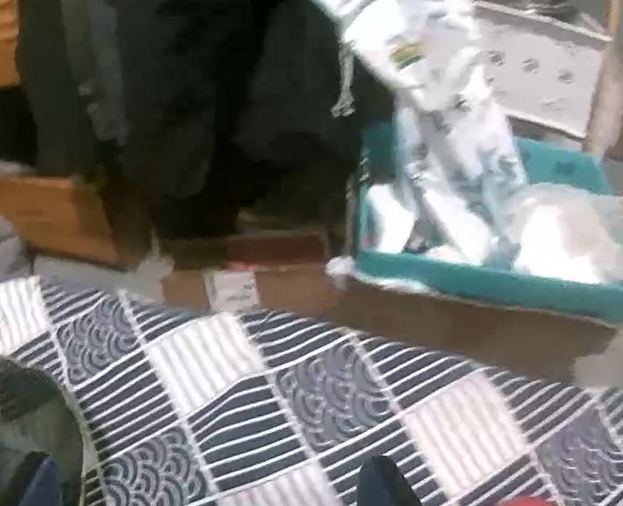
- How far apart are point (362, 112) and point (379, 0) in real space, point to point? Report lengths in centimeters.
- 17.2 centimetres
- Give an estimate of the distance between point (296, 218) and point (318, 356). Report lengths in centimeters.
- 53.1 centimetres
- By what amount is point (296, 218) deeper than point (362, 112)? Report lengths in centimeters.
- 26.5 centimetres
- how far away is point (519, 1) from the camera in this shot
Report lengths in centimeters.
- 69.5 centimetres
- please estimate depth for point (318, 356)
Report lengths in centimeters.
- 38.1 centimetres
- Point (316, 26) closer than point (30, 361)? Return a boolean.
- false
